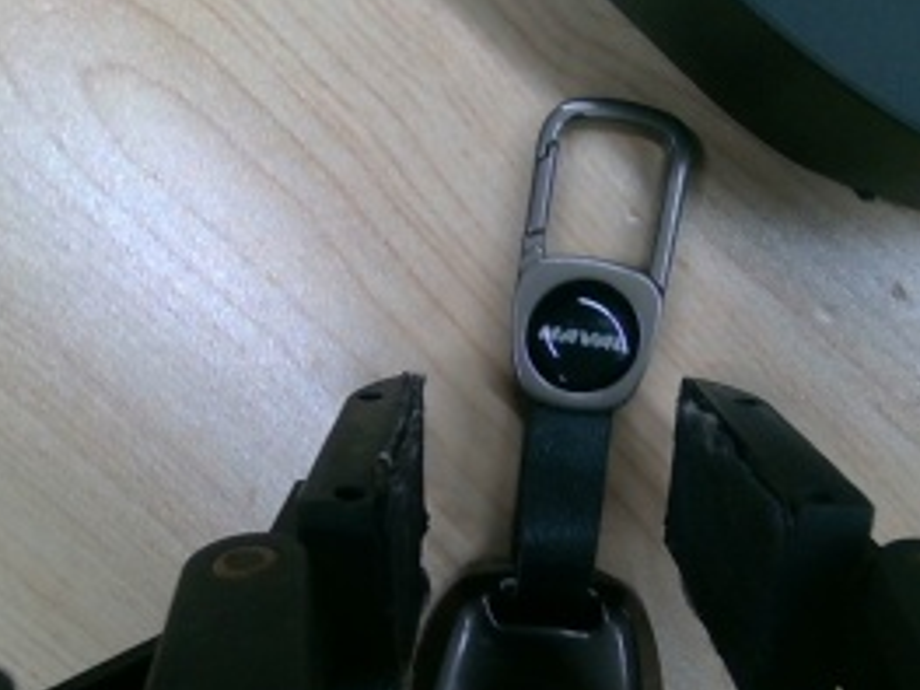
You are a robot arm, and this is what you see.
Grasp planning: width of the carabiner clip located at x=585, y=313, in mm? 22
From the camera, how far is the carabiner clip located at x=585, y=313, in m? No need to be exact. 0.09
